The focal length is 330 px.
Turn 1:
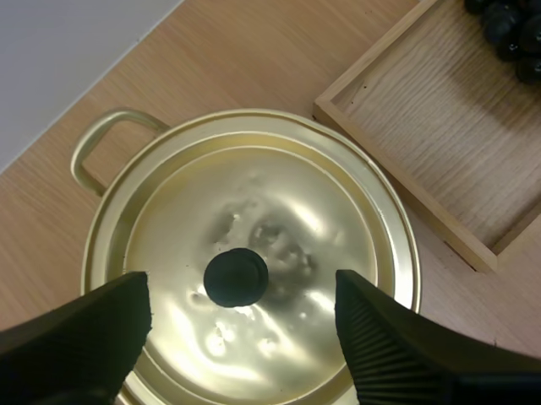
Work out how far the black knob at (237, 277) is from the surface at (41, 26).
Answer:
0.210 m.
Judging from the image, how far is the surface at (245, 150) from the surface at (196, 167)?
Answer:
0.029 m.
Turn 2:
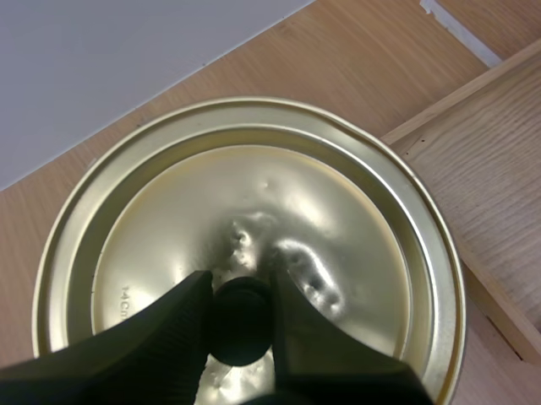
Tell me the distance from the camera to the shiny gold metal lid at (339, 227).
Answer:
0.140 m.
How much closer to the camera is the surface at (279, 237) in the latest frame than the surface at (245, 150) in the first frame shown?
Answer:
0.039 m.
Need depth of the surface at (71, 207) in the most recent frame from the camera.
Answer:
0.136 m.
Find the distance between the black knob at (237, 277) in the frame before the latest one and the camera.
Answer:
0.140 m.
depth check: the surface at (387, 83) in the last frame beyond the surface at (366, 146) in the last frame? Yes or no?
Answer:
Yes.
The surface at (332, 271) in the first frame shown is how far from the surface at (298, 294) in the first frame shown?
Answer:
0.020 m.
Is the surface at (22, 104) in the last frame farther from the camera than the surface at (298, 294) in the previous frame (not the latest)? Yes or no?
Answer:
Yes.
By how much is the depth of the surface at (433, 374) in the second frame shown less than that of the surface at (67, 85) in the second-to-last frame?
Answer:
0.126 m.
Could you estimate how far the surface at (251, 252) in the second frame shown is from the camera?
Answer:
0.140 m.
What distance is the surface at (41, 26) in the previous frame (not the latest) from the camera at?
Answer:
0.210 m.
